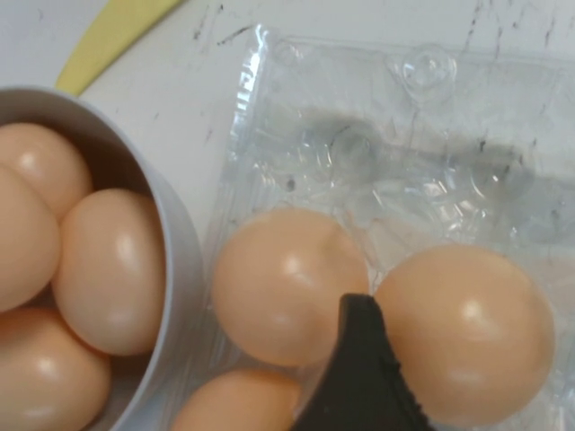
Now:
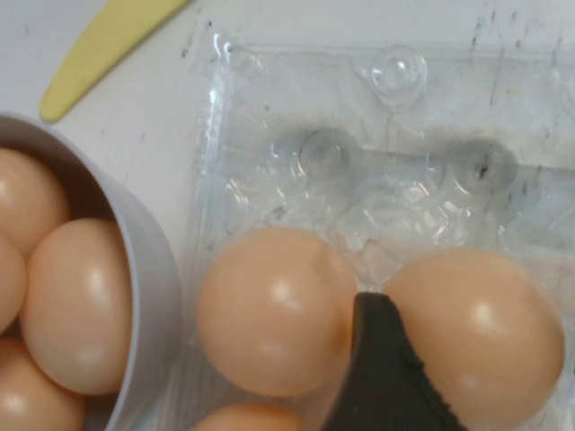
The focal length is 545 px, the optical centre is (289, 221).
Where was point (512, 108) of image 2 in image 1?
[535, 116]
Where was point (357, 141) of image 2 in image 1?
[383, 135]
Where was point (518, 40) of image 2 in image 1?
[547, 51]
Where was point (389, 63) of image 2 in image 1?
[421, 61]
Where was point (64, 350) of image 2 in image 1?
[96, 308]
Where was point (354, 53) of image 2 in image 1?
[388, 50]
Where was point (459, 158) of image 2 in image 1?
[480, 160]
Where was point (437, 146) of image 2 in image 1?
[460, 147]
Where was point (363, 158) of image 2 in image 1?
[388, 152]
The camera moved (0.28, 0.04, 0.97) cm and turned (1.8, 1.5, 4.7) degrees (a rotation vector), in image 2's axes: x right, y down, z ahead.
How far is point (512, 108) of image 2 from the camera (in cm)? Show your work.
In image 1: (535, 116)
Lens distortion: small
Without the rotation = (535, 116) rotated by (-1.8, -1.5, -4.7) degrees = (508, 116)
Disparity in y = 116 − 108 = 8 px, too small to triangulate
Depth ≈ 15.4 cm
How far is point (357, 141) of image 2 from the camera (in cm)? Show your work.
In image 1: (383, 135)
Lens distortion: small
Without the rotation = (383, 135) rotated by (-1.8, -1.5, -4.7) degrees = (361, 146)
Disparity in y = 146 − 141 = 5 px, too small to triangulate
Depth ≈ 16.7 cm
